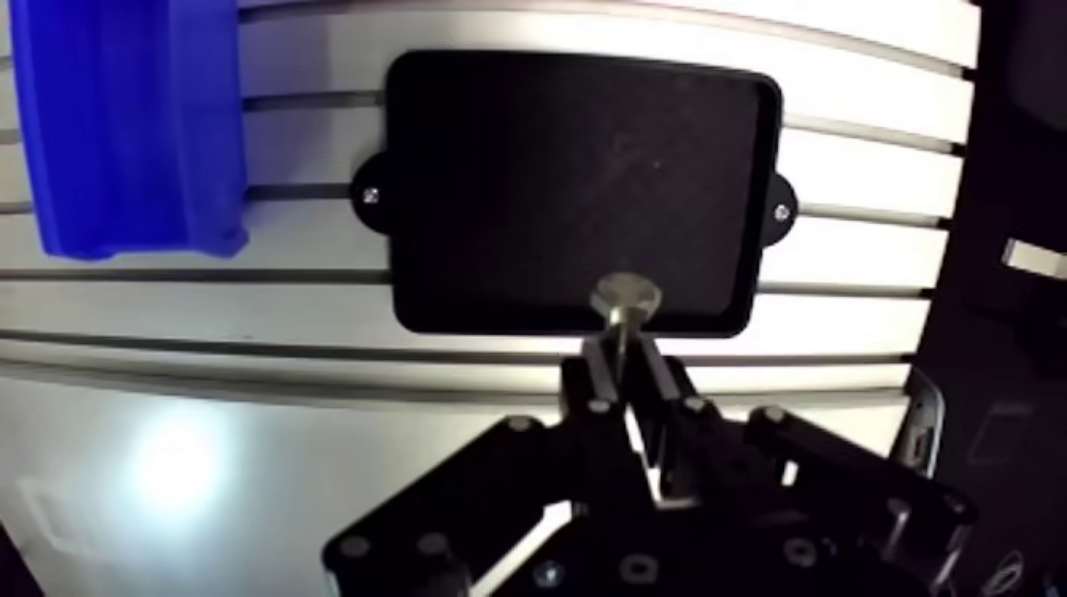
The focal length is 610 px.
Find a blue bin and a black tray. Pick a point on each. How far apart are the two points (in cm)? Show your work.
Blue bin: pixel (134, 126), depth: about 29.2 cm
Black tray: pixel (572, 173), depth: about 30.8 cm
Difference across the image: about 25.1 cm
Depth difference = 30.8 - 29.2 = 1.6 cm
Straight-line distance = sqrt(difference across the image^2 + depth difference^2) = sqrt(25.1^2 + 1.6^2) = 25.2 cm
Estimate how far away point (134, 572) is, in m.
0.442
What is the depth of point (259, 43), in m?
0.282
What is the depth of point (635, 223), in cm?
31.9
